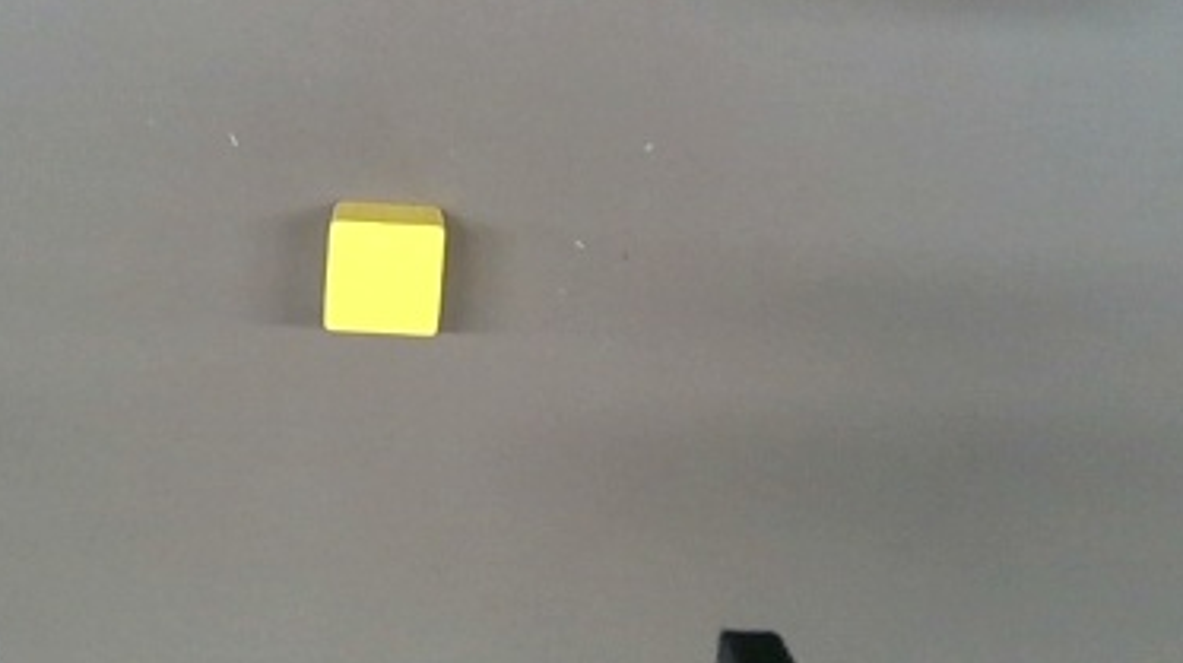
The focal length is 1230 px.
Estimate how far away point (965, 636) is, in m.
0.622
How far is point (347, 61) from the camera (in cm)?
56.4
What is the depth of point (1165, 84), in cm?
56.8
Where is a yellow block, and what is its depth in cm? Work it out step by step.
Pixel: (385, 268)
Edge pixels: (324, 266), (444, 272)
Apparent span = sqrt((444 - 324)**2 + (272 - 266)**2) = 120 px
Actual span ~ 5.2 cm
Distance = focal length * actual span / apparent span = 1230 * 5.2 / 120 = 53.3 cm
